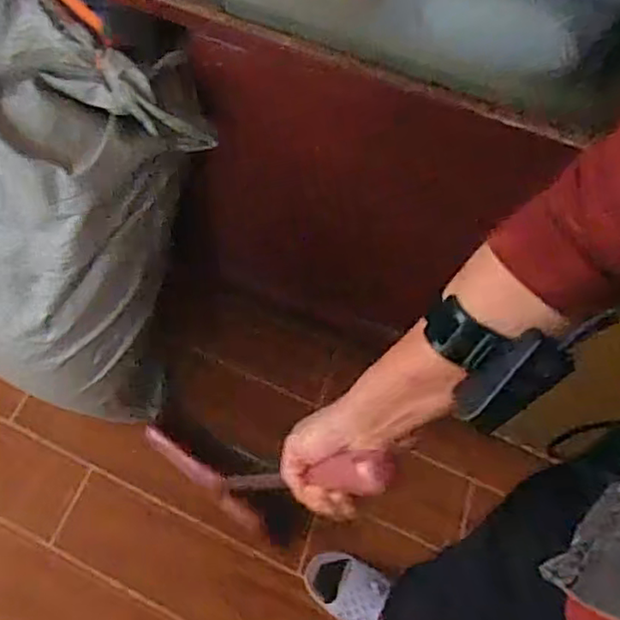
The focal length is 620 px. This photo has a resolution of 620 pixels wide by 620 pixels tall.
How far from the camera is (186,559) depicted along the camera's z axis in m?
1.124

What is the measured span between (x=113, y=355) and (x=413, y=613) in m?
0.584

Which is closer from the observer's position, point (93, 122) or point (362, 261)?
point (93, 122)

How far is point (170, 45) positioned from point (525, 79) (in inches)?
16.44

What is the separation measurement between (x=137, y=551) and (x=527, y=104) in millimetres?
937

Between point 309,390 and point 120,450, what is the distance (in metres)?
0.402

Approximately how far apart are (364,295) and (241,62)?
1.589ft

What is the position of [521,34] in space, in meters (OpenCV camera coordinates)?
(0.208, -0.284, 0.655)

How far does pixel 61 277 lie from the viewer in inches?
32.35

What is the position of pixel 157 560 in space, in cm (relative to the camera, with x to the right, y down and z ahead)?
(-28.1, 43.8, 111.4)

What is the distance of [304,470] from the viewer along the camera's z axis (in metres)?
0.531

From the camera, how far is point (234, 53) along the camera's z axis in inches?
28.82

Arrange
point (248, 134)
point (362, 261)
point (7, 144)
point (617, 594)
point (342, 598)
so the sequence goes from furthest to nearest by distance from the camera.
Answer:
1. point (342, 598)
2. point (362, 261)
3. point (248, 134)
4. point (7, 144)
5. point (617, 594)

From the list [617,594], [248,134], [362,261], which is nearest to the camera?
[617,594]

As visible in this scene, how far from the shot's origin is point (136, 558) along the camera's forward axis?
1.103 m

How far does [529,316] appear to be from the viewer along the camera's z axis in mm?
447

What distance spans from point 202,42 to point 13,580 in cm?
92.2

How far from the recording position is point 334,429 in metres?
0.518

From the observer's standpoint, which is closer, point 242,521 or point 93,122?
point 93,122

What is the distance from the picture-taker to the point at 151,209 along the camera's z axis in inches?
33.82

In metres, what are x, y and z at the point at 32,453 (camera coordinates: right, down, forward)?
(-0.560, 0.287, 1.188)

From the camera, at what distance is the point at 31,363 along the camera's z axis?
3.061 ft

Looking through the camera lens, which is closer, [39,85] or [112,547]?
[39,85]
